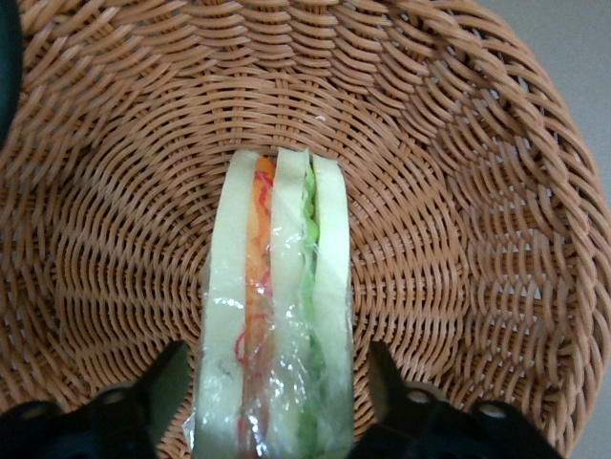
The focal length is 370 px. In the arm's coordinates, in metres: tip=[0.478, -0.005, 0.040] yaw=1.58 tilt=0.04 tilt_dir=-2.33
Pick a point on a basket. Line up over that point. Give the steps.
Basket: at (480, 222)
Spot straight below the gripper: (280, 353)
Offset right in the picture ~ 0.094 m
Offset up in the picture ~ 0.055 m
Picture right, in the arm's axes = (cos(yaw), sin(yaw)) = (cos(1.58), sin(1.58)) = (-0.009, 1.000)
Picture up, in the arm's axes = (-sin(yaw), cos(yaw)) = (-1.000, -0.009)
Move = offset right * picture right + offset up * picture up = 0.094 * (-0.009, 1.000) + 0.055 * (-1.000, -0.009) = (-0.056, 0.094) m
New position = tip + move = (0.478, -0.005) + (-0.056, 0.094) = (0.422, 0.089) m
Length of the move = sqrt((-0.056)**2 + 0.094**2) = 0.109 m
Lined up to begin with (within 0.02 m)? 0.109 >= 0.02, so no
